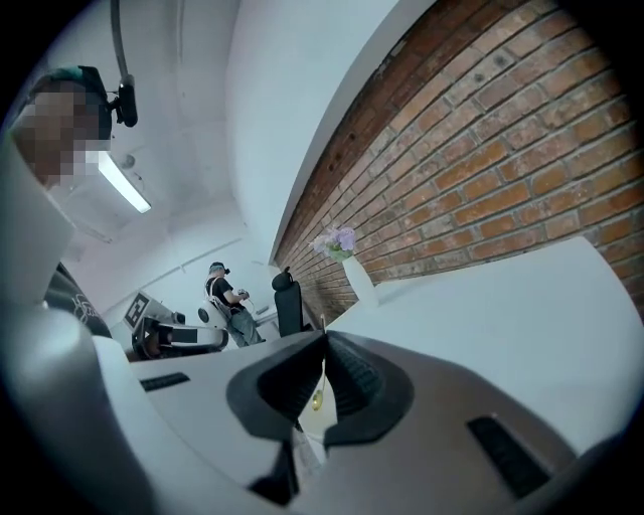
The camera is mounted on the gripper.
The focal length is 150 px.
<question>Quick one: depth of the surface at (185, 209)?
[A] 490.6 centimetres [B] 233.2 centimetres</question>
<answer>B</answer>
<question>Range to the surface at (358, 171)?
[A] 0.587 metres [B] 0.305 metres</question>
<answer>A</answer>
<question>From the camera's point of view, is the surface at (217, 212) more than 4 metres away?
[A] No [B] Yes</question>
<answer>A</answer>
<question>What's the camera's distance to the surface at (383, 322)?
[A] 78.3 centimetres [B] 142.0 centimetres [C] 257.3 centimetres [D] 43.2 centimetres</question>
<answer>D</answer>
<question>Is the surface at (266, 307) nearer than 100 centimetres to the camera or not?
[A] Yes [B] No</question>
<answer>B</answer>
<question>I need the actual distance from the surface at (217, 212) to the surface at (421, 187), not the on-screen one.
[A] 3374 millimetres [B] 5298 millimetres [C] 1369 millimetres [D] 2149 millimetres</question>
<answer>A</answer>
